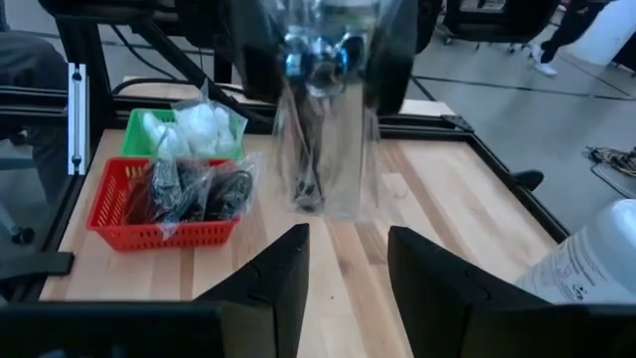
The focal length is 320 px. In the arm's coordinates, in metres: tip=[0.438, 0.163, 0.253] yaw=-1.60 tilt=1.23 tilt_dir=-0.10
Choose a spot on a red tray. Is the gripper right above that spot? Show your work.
Red tray: at (129, 238)
Where the gripper would land: below the image
Gap right in the image ≈ -0.177 m
Gap up in the image ≈ 0.154 m
Image right, in the arm's axes = (cos(yaw), sin(yaw)) = (cos(-1.60), sin(-1.60)) = (-0.029, -1.000)
Image up, in the arm's axes = (-sin(yaw), cos(yaw)) = (1.000, -0.029)
Move = gap right × image right + gap up × image up = -0.177 × (-0.029, -1.000) + 0.154 × (1.000, -0.029) = (0.159, 0.173) m
New position = tip + move = (0.438, 0.163) + (0.159, 0.173) = (0.597, 0.336) m
Length of the move = √(0.159² + 0.173²) = 0.235 m
Lined up (within 0.02 m)? 0.235 ≥ 0.02, so no
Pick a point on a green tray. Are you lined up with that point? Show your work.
Green tray: at (135, 145)
Where the gripper would land: below the image
Gap right in the image ≈ -0.228 m
Gap up in the image ≈ 0.297 m
Image right, in the arm's axes = (cos(yaw), sin(yaw)) = (cos(-1.60), sin(-1.60)) = (-0.029, -1.000)
Image up, in the arm's axes = (-sin(yaw), cos(yaw)) = (1.000, -0.029)
Move = gap right × image right + gap up × image up = -0.228 × (-0.029, -1.000) + 0.297 × (1.000, -0.029) = (0.304, 0.219) m
New position = tip + move = (0.438, 0.163) + (0.304, 0.219) = (0.742, 0.382) m
Length of the move = √(0.304² + 0.219²) = 0.375 m
Lined up (within 0.02 m)? 0.375 ≥ 0.02, so no
